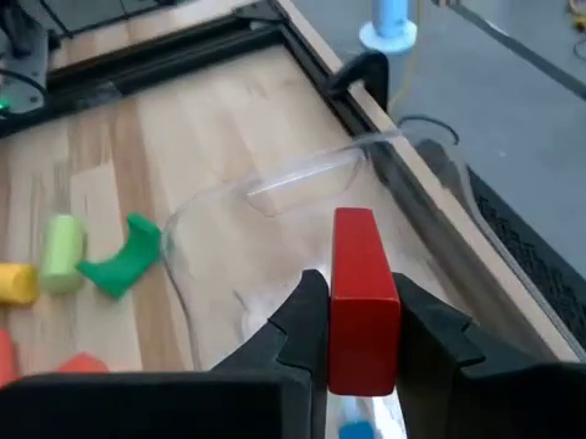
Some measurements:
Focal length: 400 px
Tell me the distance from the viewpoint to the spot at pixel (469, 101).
About 1.482 m.
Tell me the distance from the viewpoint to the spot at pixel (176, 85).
About 0.476 m.
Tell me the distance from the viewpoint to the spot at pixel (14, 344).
About 0.310 m.
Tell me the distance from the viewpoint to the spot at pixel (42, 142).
About 0.450 m.
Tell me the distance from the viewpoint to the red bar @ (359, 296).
About 0.086 m.
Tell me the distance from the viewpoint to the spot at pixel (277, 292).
About 0.300 m.
